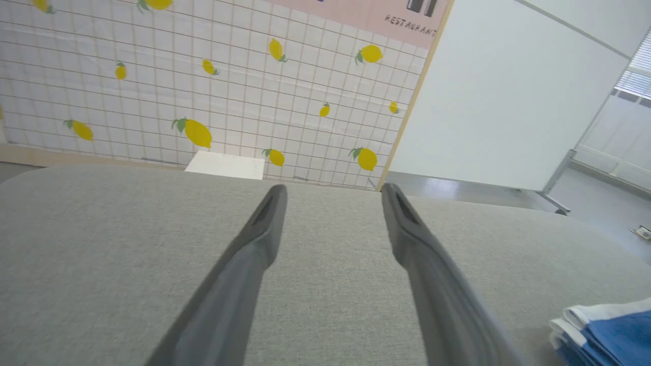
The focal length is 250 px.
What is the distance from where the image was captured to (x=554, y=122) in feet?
3.95

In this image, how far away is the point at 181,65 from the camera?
692mm

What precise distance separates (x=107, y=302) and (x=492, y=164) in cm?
151.9

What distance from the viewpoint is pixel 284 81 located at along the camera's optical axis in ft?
2.48

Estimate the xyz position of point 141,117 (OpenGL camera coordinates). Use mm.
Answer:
(-553, 171, -747)

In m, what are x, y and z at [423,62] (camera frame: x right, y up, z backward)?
(0.322, 0.356, -0.790)

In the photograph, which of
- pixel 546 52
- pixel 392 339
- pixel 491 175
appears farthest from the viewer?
pixel 491 175

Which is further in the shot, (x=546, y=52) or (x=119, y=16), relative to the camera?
(x=546, y=52)

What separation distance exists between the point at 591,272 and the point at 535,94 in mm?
1087

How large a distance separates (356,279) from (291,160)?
0.68 metres

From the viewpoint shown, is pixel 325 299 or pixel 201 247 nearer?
pixel 325 299

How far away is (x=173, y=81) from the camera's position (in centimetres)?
70.9

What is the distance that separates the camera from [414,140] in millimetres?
1127

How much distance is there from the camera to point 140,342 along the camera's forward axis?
160 mm

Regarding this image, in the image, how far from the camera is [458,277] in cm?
6.8

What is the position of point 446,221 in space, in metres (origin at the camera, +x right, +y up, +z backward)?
(0.189, -0.074, -0.381)

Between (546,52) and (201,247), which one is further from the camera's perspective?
(546,52)

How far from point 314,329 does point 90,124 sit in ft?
3.03

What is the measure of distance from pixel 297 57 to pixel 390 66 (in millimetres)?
292

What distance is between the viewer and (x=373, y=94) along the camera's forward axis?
81.6 cm

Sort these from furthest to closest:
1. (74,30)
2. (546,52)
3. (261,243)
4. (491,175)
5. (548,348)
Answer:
(491,175), (546,52), (74,30), (548,348), (261,243)

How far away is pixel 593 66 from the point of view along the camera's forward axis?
1.08 m

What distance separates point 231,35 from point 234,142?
1.041 ft
